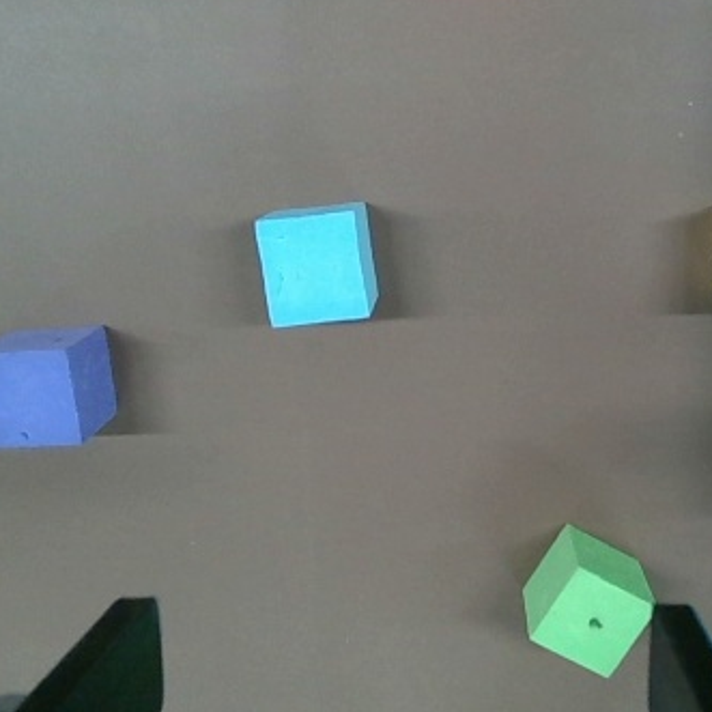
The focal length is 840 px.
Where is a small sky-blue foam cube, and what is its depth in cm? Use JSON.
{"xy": [317, 250], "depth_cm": 47.4}
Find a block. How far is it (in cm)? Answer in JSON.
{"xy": [588, 596], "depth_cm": 52.3}
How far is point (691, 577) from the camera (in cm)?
58.4
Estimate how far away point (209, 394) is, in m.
0.552
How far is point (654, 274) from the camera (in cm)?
53.7
